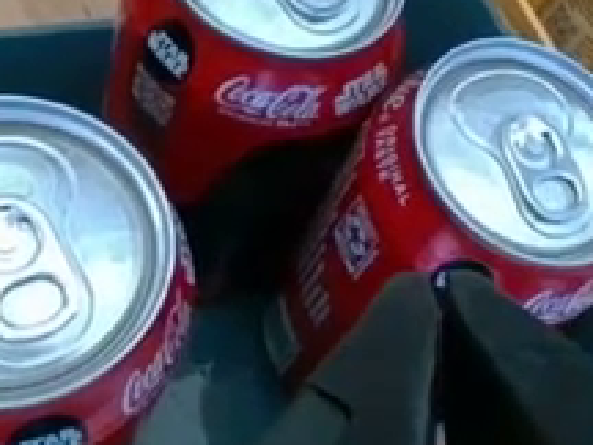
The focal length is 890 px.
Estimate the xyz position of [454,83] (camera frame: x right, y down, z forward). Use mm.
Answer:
(34, -30, 187)

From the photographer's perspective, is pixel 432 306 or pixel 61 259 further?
pixel 61 259

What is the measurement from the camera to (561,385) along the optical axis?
0.074 metres

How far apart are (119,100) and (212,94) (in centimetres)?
3.4

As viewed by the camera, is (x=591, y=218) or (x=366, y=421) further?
(x=591, y=218)

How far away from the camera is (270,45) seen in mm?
179

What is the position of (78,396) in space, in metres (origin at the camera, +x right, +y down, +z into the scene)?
(-0.034, 0.027, 0.143)

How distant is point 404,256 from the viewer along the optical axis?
0.182m

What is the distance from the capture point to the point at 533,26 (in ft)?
0.867

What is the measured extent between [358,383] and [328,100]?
0.120 m

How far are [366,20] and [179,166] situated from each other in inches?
2.11

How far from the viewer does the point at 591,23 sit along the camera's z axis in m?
0.328

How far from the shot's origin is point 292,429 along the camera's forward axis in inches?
2.66

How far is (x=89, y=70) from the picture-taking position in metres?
0.274

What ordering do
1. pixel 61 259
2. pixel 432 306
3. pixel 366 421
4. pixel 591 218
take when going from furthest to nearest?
pixel 591 218, pixel 61 259, pixel 432 306, pixel 366 421

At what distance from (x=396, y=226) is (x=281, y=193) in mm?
43

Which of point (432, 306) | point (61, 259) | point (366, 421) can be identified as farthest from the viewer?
point (61, 259)

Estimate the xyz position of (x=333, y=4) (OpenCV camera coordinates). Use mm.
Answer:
(8, -47, 188)

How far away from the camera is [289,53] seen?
0.179 meters

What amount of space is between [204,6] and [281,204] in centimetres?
6.0

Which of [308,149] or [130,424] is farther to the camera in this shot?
[308,149]

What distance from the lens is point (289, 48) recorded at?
180 millimetres
